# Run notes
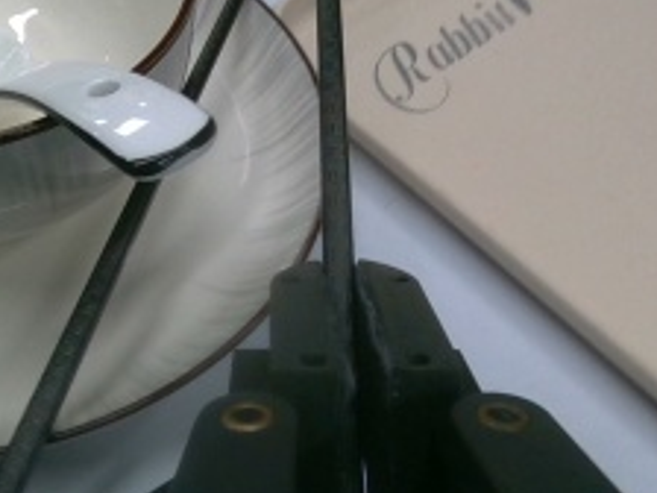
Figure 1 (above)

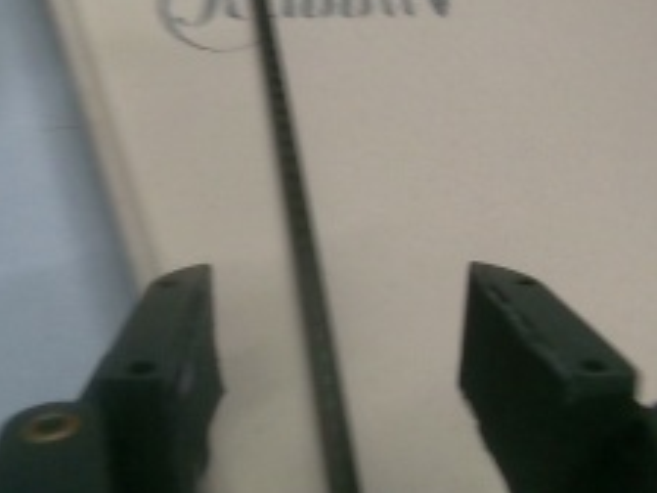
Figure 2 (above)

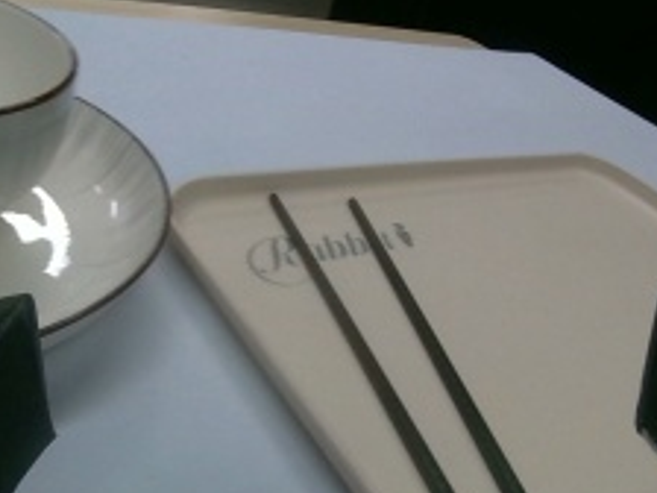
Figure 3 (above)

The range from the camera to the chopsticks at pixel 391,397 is 227 millimeters.
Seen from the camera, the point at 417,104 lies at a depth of 505 millimeters.
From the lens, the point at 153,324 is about 221 millimeters away.
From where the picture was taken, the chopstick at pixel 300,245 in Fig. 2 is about 148 millimeters away.
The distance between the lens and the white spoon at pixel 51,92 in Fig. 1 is 105 millimeters.
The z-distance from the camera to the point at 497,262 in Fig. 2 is 169 millimeters.
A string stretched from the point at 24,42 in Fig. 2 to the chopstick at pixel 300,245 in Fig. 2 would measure 82 millimeters.
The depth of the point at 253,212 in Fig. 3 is 298 millimeters.
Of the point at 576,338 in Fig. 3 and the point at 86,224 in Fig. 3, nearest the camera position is the point at 86,224 in Fig. 3.
